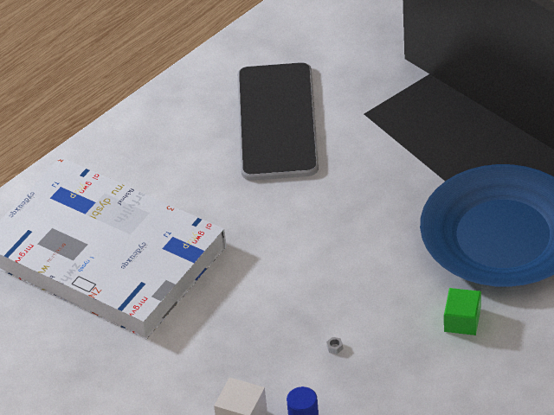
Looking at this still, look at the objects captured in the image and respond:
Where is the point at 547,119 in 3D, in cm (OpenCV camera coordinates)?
(25.3, -8.2, 208.5)

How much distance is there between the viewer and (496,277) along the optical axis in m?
1.985

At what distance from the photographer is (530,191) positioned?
6.748 ft

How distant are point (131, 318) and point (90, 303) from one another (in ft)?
0.151

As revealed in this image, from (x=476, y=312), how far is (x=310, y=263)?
6.75 inches

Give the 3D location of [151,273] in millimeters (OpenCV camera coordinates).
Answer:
(-112, 59, 1999)

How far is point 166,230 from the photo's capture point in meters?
2.033

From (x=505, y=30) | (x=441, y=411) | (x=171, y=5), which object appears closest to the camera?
(x=441, y=411)

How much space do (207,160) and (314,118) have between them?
0.368 ft

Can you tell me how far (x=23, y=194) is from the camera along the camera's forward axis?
2111 millimetres

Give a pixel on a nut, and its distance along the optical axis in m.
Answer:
(334, 348), 1.949 m

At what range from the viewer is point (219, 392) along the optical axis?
6.342 feet

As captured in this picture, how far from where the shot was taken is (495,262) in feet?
6.588

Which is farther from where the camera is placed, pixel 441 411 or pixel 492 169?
pixel 492 169

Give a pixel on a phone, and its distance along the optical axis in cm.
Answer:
(277, 121), 214.4 cm

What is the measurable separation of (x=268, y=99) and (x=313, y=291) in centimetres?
24.5

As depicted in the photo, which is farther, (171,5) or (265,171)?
(171,5)

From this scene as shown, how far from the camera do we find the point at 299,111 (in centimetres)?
215.1

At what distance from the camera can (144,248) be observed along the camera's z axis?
2.020 m
